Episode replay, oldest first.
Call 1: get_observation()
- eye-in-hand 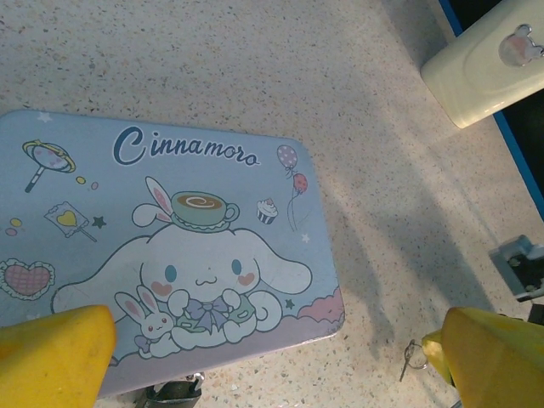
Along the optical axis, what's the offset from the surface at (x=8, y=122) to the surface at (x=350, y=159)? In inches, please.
8.6
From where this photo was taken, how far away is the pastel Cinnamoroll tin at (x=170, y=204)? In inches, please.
6.7
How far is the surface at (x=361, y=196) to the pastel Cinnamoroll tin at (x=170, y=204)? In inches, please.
9.3
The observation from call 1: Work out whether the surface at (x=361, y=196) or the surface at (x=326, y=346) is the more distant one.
surface at (x=361, y=196)
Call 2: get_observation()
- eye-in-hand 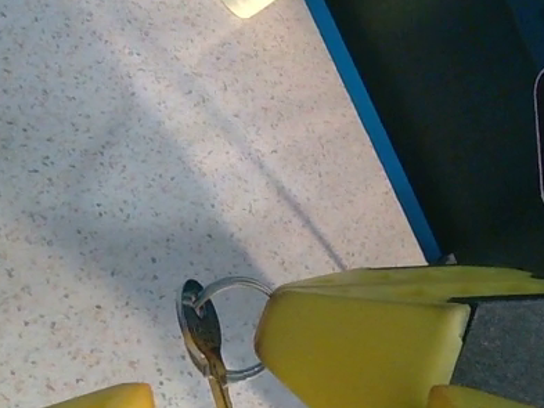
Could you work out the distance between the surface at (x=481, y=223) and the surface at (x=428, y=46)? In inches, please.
8.3
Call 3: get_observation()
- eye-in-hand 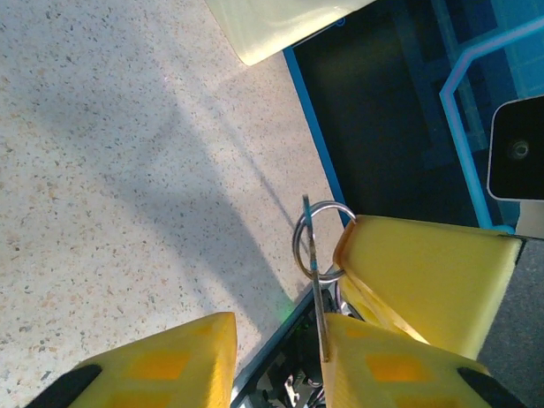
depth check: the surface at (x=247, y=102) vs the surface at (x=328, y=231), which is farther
surface at (x=328, y=231)
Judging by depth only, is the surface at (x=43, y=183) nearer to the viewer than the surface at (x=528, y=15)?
yes
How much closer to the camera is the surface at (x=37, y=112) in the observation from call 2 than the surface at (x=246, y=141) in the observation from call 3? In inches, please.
5.0
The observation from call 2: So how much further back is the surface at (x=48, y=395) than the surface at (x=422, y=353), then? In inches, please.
5.8
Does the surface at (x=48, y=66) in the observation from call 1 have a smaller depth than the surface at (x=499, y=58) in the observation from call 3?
yes
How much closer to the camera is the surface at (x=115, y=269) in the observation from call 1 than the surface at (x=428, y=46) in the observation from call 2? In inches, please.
17.8
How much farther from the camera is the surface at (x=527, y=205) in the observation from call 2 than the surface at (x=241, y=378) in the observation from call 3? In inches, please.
10.9
